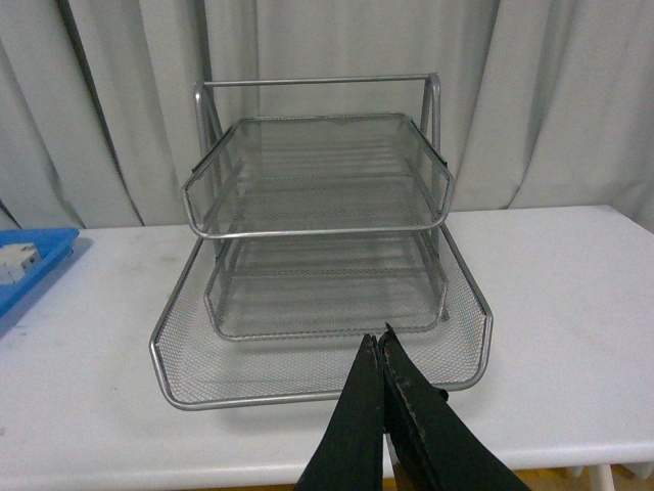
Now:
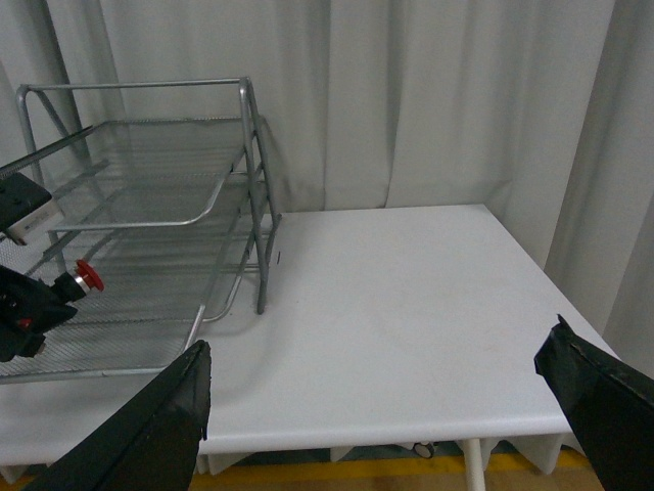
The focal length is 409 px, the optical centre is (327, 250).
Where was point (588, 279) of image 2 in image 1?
hidden
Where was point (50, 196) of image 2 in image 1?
moved
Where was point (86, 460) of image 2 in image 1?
on the gripper
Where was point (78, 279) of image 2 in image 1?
moved
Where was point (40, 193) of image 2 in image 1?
moved
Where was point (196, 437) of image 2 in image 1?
on the gripper
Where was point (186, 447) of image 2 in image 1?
on the gripper
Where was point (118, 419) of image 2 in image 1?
on the gripper
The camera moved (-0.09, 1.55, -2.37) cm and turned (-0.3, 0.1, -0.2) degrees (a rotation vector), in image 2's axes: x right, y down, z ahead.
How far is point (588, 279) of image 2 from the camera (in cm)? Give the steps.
Match in image 1: hidden, so can't triangulate
Depth: about 79.1 cm
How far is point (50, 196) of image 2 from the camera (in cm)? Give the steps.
Match in image 1: it moved, so can't triangulate
Depth: about 28.7 cm
